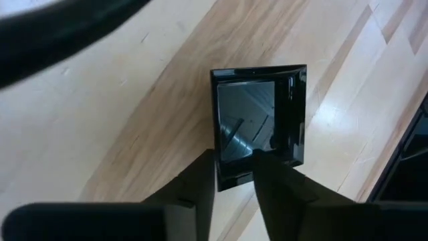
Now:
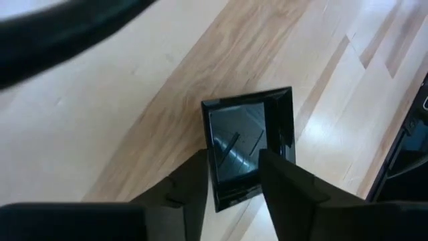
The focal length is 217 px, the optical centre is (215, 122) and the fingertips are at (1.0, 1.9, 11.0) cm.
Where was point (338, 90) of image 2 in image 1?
[356, 66]
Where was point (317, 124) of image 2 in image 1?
[333, 103]
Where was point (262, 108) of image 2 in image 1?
[272, 88]
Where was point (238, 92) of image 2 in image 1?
[253, 65]
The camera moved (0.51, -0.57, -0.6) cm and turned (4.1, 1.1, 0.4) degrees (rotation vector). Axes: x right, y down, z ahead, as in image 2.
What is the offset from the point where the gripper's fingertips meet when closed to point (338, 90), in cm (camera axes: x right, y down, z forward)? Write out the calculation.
In image 1: (356, 66)
Lens distortion: small
Corrected for the turn = (356, 66) rotated by (-4.1, -1.1, -0.4) degrees = (348, 82)
Parallax in x = 348 - 338 = 10 px
Pixels from centre = 348 - 215 = 133 px
Depth = (focal length * move right - pixels from centre * move ahead) / parallax = (217 * 0.51 - 133 * (-0.6)) / 10 = (110.67 - (-79.8)) / 10 = 190.47 / 10 = 19.0 cm
Right of the camera = (x - centre x) * depth / focal length = (338 - 215) * 19.0 / 217 = 10.8 cm
Down from the camera = (y - centre y) * depth / focal length = (90 - 122) * 19.0 / 217 = -2.8 cm
Offset = (right, down, depth) - fingertips = (10.8, -2.8, 19.0) - (1.0, 1.9, 11.0) = (9.8, -4.7, 8.0) cm
Is that point where the fingertips would close? no
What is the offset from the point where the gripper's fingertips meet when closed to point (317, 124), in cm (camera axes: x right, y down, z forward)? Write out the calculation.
In image 1: (333, 103)
Lens distortion: small
Corrected for the turn = (333, 103) rotated by (-4.1, -1.1, -0.4) degrees = (327, 118)
Parallax in x = 327 - 317 = 10 px
Pixels from centre = 327 - 215 = 112 px
Depth = (focal length * move right - pixels from centre * move ahead) / parallax = (217 * 0.51 - 112 * (-0.6)) / 10 = (110.67 - (-67.2)) / 10 = 177.87 / 10 = 17.8 cm
Right of the camera = (x - centre x) * depth / focal length = (317 - 215) * 17.8 / 217 = 8.4 cm
Down from the camera = (y - centre y) * depth / focal length = (124 - 122) * 17.8 / 217 = 0.2 cm
Offset = (right, down, depth) - fingertips = (8.4, 0.2, 17.8) - (1.0, 1.9, 11.0) = (7.4, -1.7, 6.8) cm
Is that point where the fingertips would close? no
